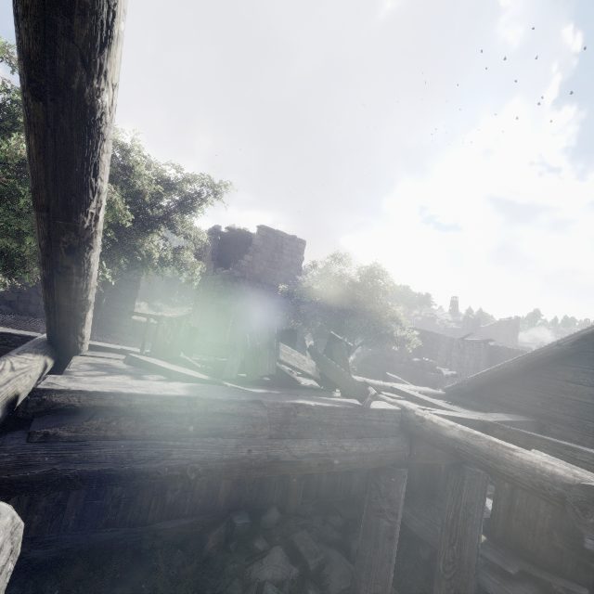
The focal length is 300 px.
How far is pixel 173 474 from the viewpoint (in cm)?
274

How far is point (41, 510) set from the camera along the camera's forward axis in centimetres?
441

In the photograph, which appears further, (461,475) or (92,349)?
(461,475)

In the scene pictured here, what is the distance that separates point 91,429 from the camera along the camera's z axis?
247cm

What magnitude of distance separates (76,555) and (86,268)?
4.89 meters

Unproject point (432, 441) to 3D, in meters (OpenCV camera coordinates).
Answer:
(1.87, 2.00, 4.11)

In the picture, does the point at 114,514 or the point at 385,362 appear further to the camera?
the point at 385,362

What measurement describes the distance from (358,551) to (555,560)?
5.05m

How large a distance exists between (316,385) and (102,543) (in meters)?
4.27

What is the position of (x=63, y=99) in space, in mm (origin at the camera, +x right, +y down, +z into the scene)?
(-1297, -1096, 1650)

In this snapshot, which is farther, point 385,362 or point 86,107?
point 385,362

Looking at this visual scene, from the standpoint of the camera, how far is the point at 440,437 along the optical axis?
3.99 meters

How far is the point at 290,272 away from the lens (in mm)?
22625

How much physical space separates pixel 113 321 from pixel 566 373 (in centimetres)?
1882

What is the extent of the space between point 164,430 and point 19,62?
2.77m

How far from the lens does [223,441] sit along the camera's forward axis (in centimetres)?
302

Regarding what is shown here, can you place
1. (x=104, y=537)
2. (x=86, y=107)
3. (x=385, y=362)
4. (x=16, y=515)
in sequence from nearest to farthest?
1. (x=16, y=515)
2. (x=86, y=107)
3. (x=104, y=537)
4. (x=385, y=362)

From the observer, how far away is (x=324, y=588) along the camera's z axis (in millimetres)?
4602

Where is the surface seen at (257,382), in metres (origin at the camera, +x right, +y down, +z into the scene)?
(-0.60, 1.31, 4.54)

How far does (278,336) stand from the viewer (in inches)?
254

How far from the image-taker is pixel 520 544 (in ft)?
22.0

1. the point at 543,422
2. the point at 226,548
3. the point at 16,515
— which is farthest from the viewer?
the point at 543,422

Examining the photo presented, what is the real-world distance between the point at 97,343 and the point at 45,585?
11.3 ft
